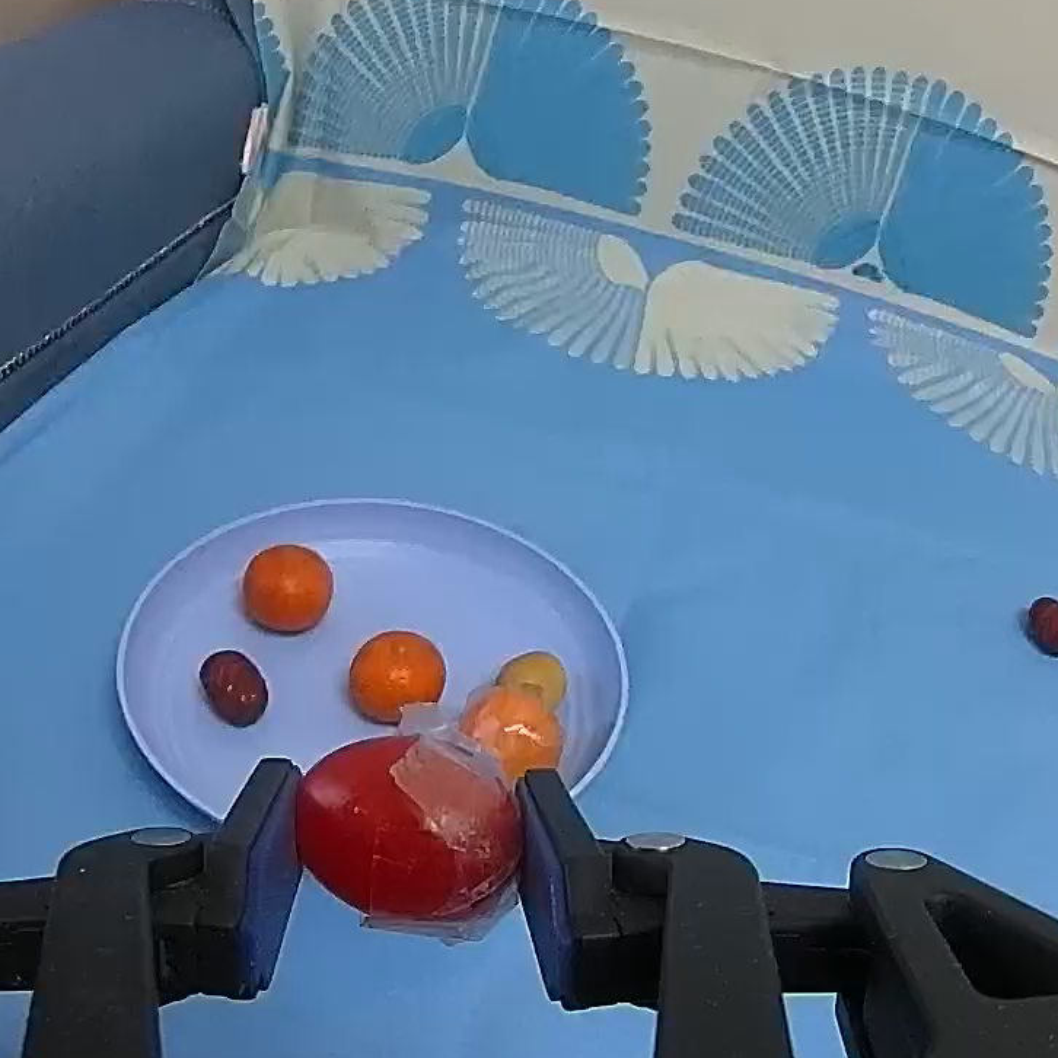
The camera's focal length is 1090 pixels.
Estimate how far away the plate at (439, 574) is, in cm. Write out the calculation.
Actual span ≈ 20.4 cm
Opposite edges: (118, 670), (616, 634)
Span in pixels = √((616 − 118)² + (670 − 634)²) = 499 px
Distance = focal length × actual span / span in pixels = 1090 × 20.4 / 499 = 44.6 cm
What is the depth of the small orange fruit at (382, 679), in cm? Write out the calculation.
Actual span ≈ 3.9 cm
Opposite edges: (350, 697), (437, 650)
Span in pixels = √((437 − 350)² + (697 − 650)²) = 99 px
Distance = focal length × actual span / span in pixels = 1090 × 3.9 / 99 = 42.9 cm
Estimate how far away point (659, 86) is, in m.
0.71
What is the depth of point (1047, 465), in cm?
60.3
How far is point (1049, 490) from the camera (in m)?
0.58
